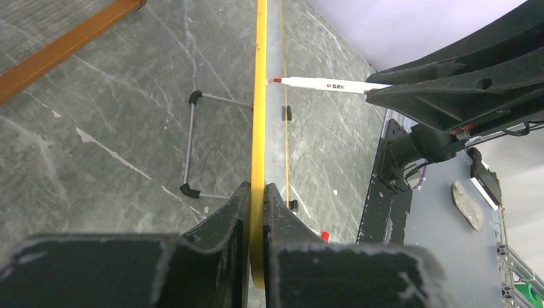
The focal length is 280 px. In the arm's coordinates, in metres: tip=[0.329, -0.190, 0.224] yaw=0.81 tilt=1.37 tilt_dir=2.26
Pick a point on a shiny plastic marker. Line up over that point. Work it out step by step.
Shiny plastic marker: pixel (318, 83)
Spot straight below the gripper: (166, 241)
Error right in the image: about 0.058 m
Error up in the image: about 0.105 m
Image right, in the arm's axes = (cos(yaw), sin(yaw)) = (cos(0.81), sin(0.81)) = (0.689, 0.724)
Image up, in the arm's axes = (-sin(yaw), cos(yaw)) = (-0.724, 0.689)
Move = error right * image right + error up * image up = 0.058 * (0.689, 0.724) + 0.105 * (-0.724, 0.689) = (-0.036, 0.114) m
New position = tip + move = (0.329, -0.190) + (-0.036, 0.114) = (0.293, -0.076) m
Length of the move = sqrt((-0.036)^2 + 0.114^2) = 0.120 m
Lined up to begin with (within 0.02 m)? 0.120 >= 0.02, so no
